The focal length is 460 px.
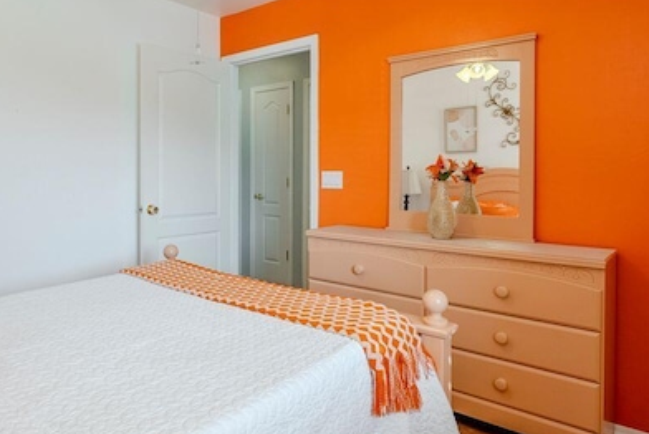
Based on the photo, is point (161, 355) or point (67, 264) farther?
point (67, 264)

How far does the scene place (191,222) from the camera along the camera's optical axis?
11.1 feet

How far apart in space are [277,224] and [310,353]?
11.2 ft

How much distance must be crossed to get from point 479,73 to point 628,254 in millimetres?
1092

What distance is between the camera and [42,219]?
8.44ft

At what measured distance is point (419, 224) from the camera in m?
2.82

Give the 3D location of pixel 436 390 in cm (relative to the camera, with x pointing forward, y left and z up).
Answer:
(163, -35, -55)

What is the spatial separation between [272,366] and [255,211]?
366 cm

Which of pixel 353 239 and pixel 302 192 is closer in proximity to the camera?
pixel 353 239

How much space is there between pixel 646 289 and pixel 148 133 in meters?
2.84

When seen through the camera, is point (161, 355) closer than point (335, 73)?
Yes

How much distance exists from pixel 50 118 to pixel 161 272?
4.16ft

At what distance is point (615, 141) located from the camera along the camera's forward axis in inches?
90.7

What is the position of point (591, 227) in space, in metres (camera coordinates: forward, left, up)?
(2.38, -1.22, -0.04)

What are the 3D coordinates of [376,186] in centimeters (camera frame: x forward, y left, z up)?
(298, -30, 20)

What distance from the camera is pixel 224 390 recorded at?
110 cm

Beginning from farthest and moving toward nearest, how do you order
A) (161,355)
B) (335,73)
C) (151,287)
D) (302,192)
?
(302,192) > (335,73) > (151,287) > (161,355)

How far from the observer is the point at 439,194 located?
2565 mm

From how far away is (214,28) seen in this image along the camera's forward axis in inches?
141

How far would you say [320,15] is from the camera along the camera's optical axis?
10.2 feet

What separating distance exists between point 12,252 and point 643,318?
315 centimetres

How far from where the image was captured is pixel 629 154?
2.28 metres

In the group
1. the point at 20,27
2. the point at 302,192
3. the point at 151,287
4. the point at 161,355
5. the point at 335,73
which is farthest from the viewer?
the point at 302,192
